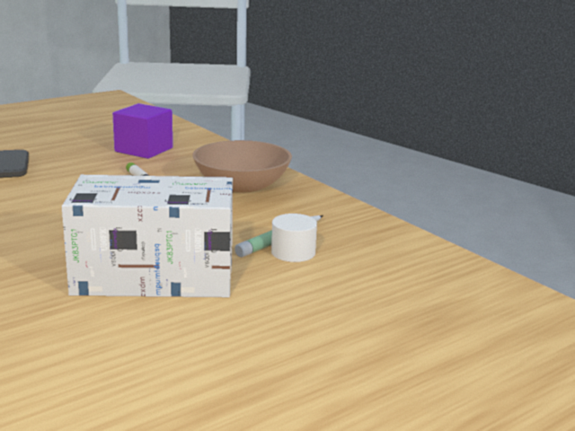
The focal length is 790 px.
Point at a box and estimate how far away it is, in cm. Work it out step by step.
Location: (149, 236)
Edges: (63, 235), (230, 237)
Apparent size = √((230 - 63)² + (237 - 235)²) = 167 px
Real size ≈ 12.2 cm
Distance from the camera = focal length · real size / apparent size = 790 · 12.2 / 167 = 57.7 cm
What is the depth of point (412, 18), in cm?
318.3
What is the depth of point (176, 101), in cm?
223.3
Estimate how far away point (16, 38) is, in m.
3.656
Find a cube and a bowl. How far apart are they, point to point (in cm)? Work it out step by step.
Cube: pixel (143, 130), depth ≈ 88.9 cm
Bowl: pixel (243, 161), depth ≈ 86.4 cm
Offset in the image plane ≈ 11.9 cm
Depth offset = 88.9 - 86.4 = 2.5 cm
Straight-line distance = √(offset in the image plane² + depth offset²) = √(11.9² + 2.5²) = 12.2 cm
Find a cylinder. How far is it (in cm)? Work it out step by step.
Location: (294, 237)
Edges: (272, 237), (316, 238)
Apparent size = √((316 - 272)² + (238 - 237)²) = 44 px
Real size ≈ 3.6 cm
Distance from the camera = focal length · real size / apparent size = 790 · 3.6 / 44 = 64.6 cm
